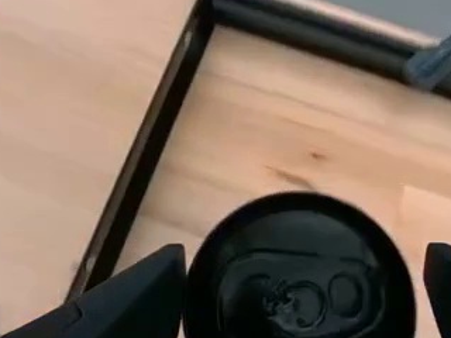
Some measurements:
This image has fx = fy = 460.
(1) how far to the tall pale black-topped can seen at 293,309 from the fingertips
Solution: 1.4 cm
